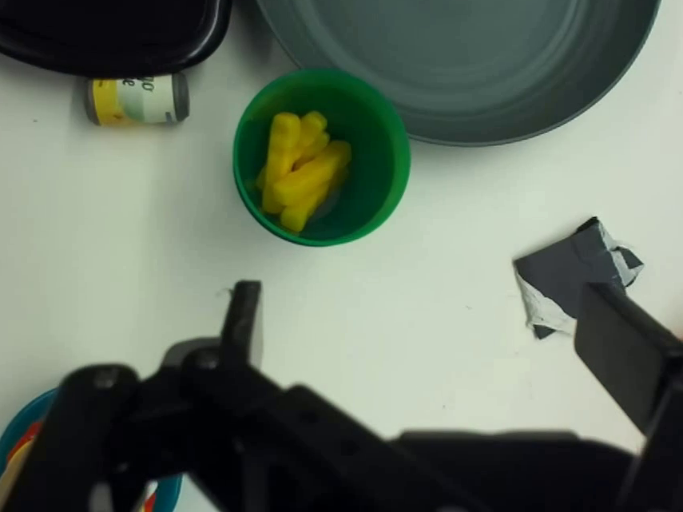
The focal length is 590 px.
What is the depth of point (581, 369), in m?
0.364
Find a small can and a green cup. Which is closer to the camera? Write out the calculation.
Small can: pixel (144, 99), depth ~ 31.4 cm
Green cup: pixel (328, 91), depth ~ 27.0 cm
Comparison: 27.0 < 31.4
Closer: green cup
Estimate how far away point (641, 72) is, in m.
0.377
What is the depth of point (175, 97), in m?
0.316
